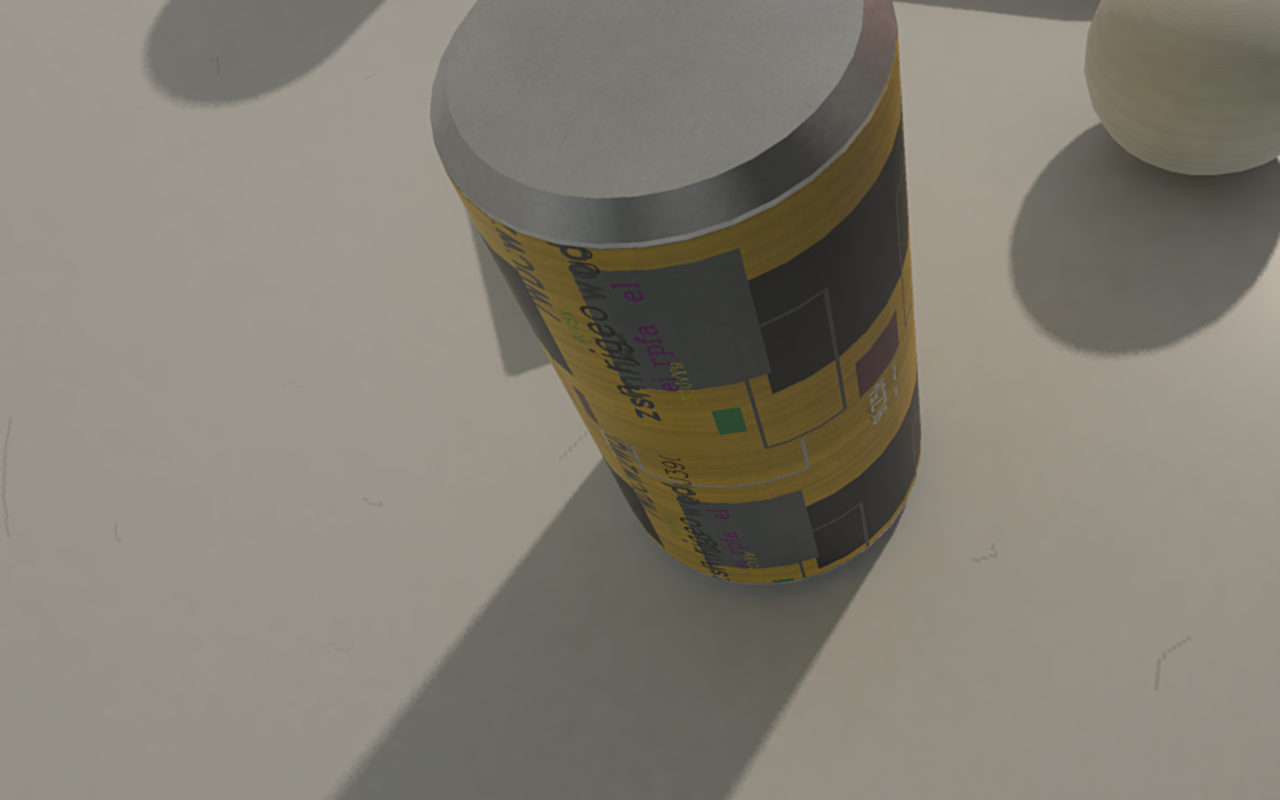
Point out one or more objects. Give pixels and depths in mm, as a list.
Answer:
- can [707, 255]: 147 mm

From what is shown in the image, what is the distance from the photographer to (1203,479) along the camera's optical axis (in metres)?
0.23

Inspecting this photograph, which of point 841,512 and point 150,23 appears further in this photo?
point 150,23

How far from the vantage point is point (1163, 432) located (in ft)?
0.79

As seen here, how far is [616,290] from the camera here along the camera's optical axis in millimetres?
153

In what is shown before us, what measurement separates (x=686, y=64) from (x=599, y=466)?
130 mm

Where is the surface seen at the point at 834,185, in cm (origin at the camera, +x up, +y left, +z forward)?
(2.7, -2.5, 14.8)

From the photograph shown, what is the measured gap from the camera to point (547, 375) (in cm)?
28.4

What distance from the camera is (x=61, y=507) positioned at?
298 mm

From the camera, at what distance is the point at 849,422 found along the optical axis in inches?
7.64

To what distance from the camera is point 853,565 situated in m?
0.24

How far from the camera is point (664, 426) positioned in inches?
7.29

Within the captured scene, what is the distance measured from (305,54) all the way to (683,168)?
26.8cm

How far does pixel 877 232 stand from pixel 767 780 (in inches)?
4.47

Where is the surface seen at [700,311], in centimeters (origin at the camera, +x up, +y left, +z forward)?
(1.2, -0.8, 15.6)

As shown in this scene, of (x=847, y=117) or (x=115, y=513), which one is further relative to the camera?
(x=115, y=513)

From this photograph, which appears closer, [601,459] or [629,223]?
[629,223]

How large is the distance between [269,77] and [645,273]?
0.870 feet
